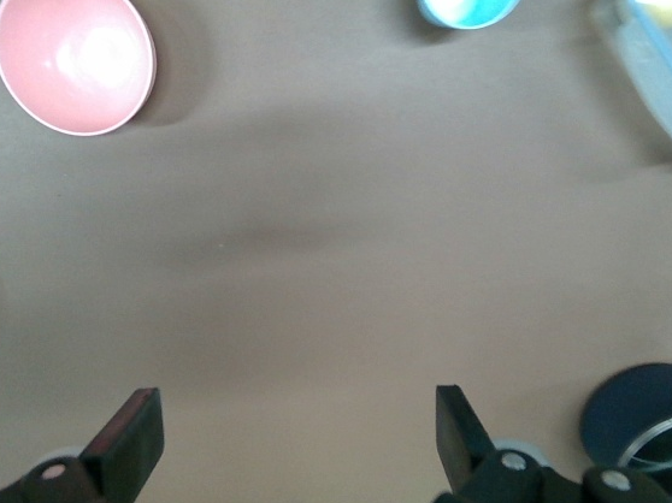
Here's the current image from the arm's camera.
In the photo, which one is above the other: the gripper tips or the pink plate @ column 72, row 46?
The pink plate @ column 72, row 46 appears above the gripper tips in the photo.
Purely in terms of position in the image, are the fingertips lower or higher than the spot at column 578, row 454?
The fingertips are higher in the image.
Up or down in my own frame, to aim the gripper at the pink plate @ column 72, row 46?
You'd move up.
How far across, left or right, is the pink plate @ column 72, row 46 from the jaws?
Probably 22.8 cm to the left.
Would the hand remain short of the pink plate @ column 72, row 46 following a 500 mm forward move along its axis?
no
